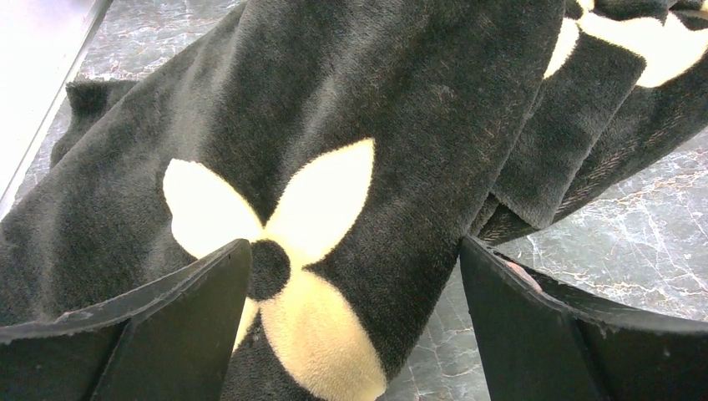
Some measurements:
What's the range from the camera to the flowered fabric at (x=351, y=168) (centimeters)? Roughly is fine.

16 centimeters, roughly.

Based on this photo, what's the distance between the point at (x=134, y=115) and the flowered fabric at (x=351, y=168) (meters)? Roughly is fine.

I'd say 0.14 meters.

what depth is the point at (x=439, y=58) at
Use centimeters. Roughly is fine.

16 centimeters.

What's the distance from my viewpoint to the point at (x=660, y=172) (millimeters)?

213 millimeters, roughly.

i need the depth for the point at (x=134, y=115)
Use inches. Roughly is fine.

Depth: 8 inches.

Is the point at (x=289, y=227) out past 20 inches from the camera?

no

